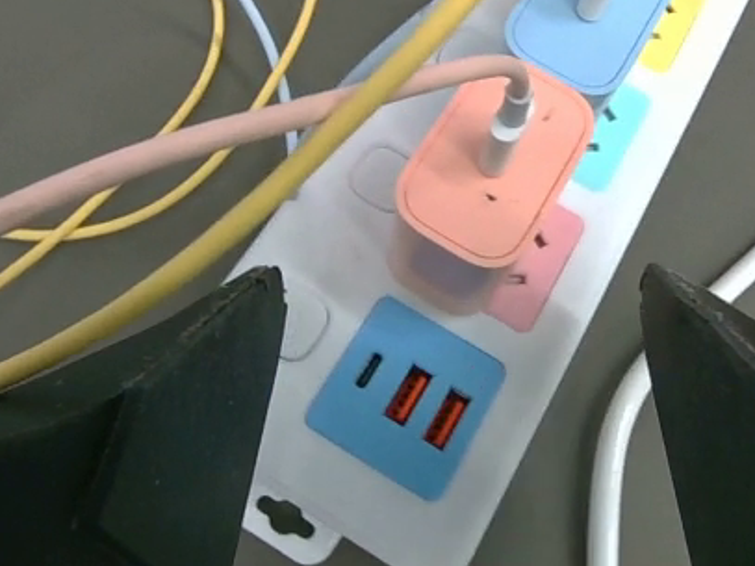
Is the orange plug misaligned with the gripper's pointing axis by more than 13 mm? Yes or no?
yes
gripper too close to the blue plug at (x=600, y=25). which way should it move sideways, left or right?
left
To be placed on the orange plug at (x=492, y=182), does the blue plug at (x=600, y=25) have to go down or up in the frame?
down
